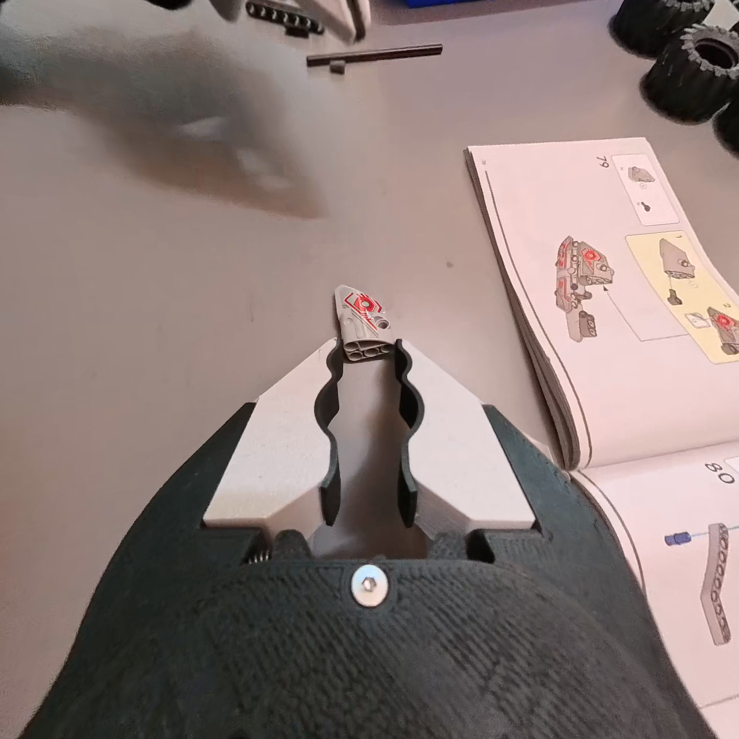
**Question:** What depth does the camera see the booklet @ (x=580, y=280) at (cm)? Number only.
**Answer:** 17.0

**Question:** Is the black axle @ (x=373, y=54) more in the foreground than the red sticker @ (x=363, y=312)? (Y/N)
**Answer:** N

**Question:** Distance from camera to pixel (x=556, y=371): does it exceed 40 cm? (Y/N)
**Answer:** N

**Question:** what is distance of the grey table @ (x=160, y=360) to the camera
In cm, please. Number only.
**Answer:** 14.7

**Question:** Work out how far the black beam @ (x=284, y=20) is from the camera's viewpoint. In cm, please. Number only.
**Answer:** 21.1

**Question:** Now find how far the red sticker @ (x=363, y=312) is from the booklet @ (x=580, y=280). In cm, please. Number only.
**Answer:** 12.3

